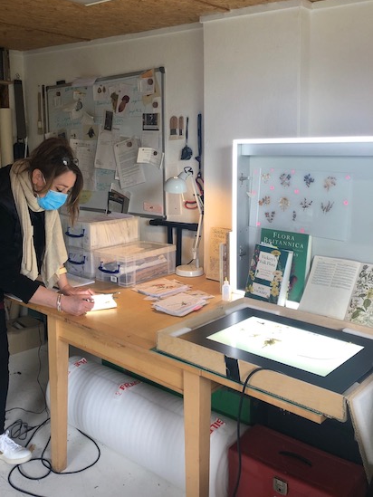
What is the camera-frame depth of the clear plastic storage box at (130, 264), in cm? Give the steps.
Edges: (95, 272), (175, 255)
Physical span parallel to the image plane: about 39.6 cm
Span in the image = sqrt((175 - 95)^2 + (272 - 255)^2) = 82 px
Focal length: about 520 px
Distance = focal length * physical span / span in the image = 520 * 39.6 / 82 = 251.1 cm
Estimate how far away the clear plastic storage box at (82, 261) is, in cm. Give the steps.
Edges: (80, 248), (80, 277)
Physical span parallel to the image plane: about 14.5 cm
Span in the image = 277 - 248 = 29 px
Distance = focal length * physical span / span in the image = 520 * 14.5 / 29 = 260.0 cm
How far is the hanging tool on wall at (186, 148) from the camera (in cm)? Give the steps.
Edges: (186, 117), (186, 160)
Physical span parallel to the image plane: about 23.0 cm
Span in the image = 160 - 117 = 43 px
Distance = focal length * physical span / span in the image = 520 * 23.0 / 43 = 278.1 cm
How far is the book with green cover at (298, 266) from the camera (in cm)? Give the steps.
Edges: (288, 231), (289, 300)
Physical span parallel to the image plane: about 27.2 cm
Span in the image = sqrt((289 - 288)^2 + (300 - 231)^2) = 69 px
Distance = focal length * physical span / span in the image = 520 * 27.2 / 69 = 205.0 cm
